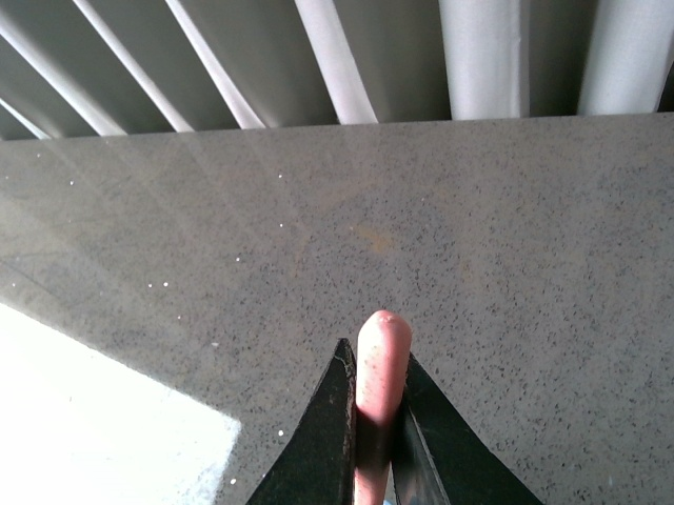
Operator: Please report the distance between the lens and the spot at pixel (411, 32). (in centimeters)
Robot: approx. 42.5 centimeters
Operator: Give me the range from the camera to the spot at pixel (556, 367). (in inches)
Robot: approx. 11.1 inches
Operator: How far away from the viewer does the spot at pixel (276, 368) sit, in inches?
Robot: approx. 13.4 inches
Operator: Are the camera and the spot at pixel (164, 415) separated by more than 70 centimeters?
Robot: nope
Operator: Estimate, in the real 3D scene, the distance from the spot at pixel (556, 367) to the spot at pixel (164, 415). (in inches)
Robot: approx. 12.0 inches
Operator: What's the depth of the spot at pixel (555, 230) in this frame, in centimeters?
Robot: approx. 34.0 centimeters
